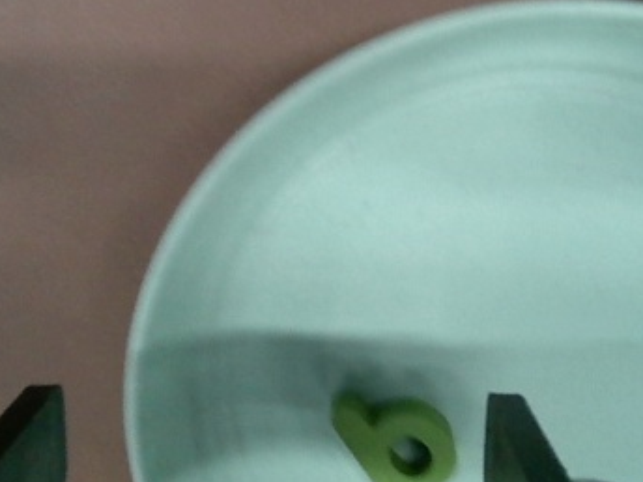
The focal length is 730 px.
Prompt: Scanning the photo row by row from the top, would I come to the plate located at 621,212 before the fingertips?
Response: Yes.

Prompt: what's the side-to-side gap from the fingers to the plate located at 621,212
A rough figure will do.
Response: Estimate: 8 centimetres to the right.

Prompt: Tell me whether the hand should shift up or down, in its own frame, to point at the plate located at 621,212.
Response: Move up.

